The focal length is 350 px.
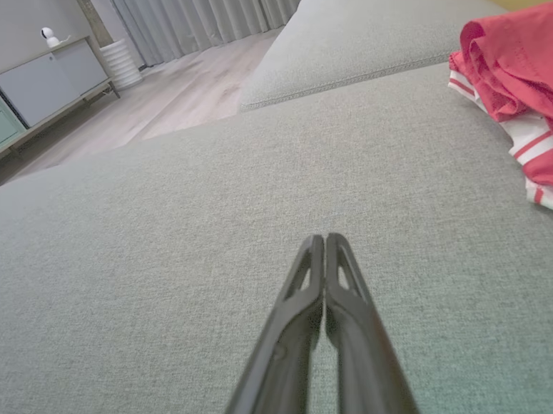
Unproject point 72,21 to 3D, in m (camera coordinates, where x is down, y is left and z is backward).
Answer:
(-1.526, 1.669, -3.083)

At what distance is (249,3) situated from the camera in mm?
3535

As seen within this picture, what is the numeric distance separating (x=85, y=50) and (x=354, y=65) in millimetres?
2887

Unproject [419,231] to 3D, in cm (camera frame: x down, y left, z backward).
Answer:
(1.4, -8.1, -19.0)

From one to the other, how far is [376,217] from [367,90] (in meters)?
0.223

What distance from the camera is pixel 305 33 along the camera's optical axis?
0.827 metres

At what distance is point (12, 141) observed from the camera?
2.181 metres

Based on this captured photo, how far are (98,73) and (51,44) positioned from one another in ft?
1.118

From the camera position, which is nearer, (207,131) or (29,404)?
(29,404)

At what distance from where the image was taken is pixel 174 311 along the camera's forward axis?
0.705ft

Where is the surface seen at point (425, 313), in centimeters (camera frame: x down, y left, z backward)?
(5.0, -7.0, -15.6)

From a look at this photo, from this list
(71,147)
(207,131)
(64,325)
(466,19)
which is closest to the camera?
(64,325)

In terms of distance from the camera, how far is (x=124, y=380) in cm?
19.5

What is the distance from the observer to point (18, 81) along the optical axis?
7.389 ft

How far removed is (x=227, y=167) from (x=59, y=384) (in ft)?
0.640

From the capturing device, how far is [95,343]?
0.221m

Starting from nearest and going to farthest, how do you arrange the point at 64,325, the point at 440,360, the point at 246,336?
1. the point at 440,360
2. the point at 246,336
3. the point at 64,325

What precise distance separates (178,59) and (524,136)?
13.794 feet

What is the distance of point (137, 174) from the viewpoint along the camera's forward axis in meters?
0.389

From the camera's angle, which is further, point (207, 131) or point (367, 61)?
point (367, 61)

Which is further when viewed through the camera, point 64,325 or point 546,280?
point 64,325

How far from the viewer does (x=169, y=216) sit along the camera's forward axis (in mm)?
293

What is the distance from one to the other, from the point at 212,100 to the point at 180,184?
1883mm
